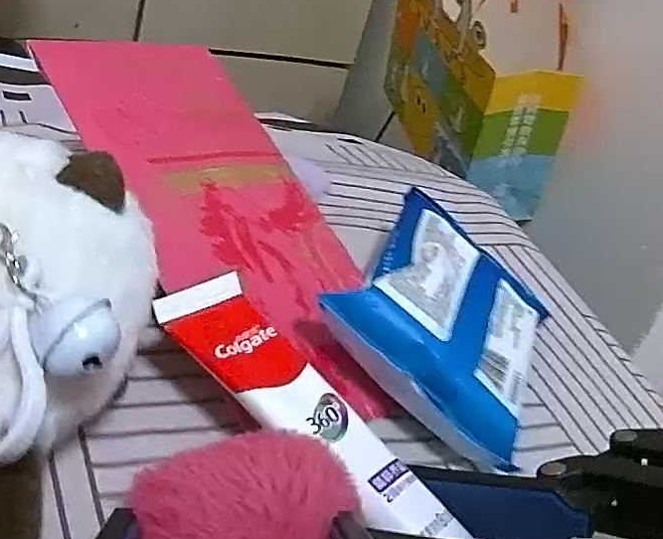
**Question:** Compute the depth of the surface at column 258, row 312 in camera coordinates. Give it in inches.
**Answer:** 8.7

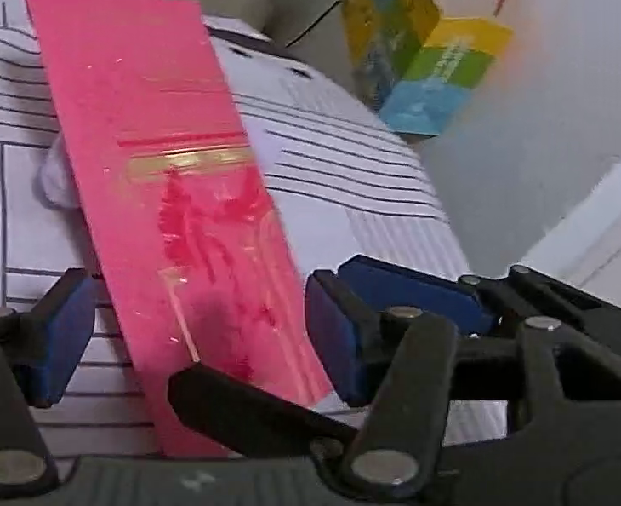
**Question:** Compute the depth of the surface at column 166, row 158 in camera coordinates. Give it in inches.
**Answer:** 8.8

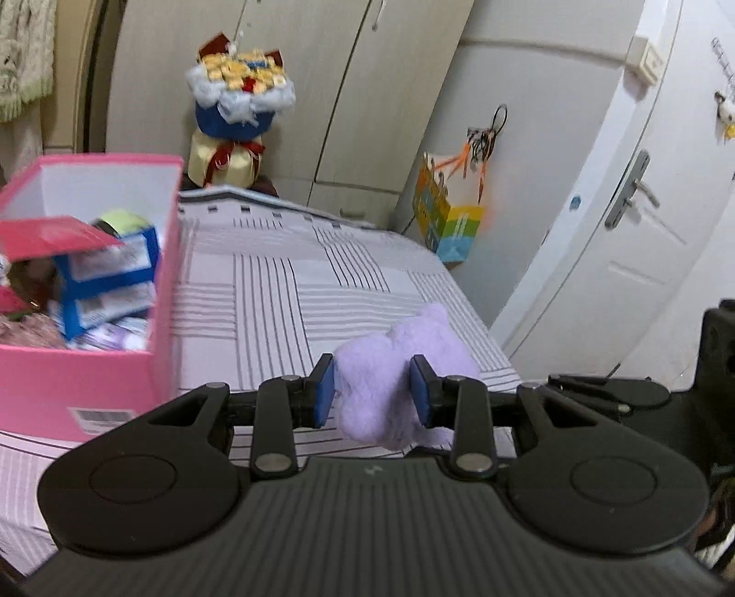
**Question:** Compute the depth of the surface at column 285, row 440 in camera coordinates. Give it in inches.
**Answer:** 2.7

